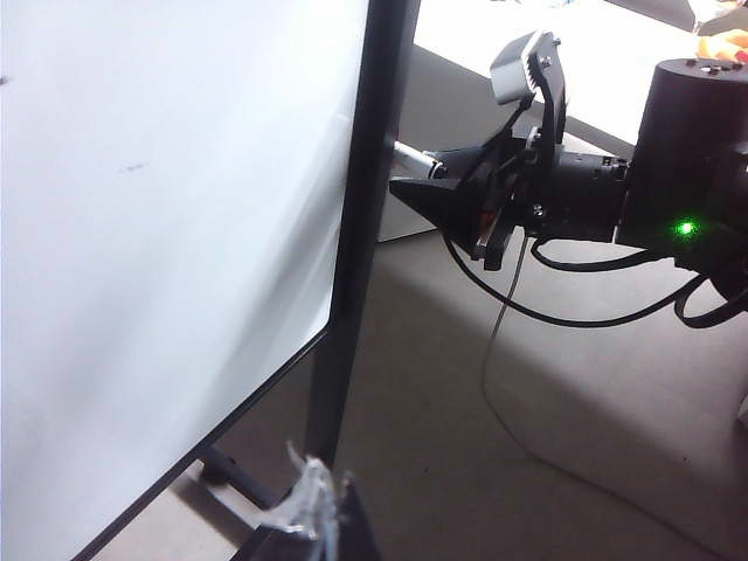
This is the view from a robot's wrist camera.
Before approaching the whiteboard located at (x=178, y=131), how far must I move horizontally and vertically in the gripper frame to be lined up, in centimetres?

left 8.4, up 2.3

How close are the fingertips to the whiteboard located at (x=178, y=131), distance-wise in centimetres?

19.6

